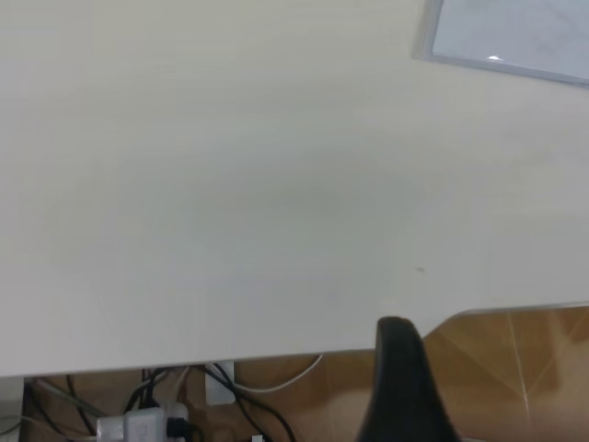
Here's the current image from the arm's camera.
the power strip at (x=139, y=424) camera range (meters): 1.14
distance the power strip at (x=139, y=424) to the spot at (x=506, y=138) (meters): 0.94
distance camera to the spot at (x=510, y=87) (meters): 0.53
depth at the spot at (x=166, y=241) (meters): 0.49
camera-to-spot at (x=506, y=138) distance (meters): 0.52
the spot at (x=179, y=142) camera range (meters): 0.52
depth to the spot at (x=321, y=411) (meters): 1.24
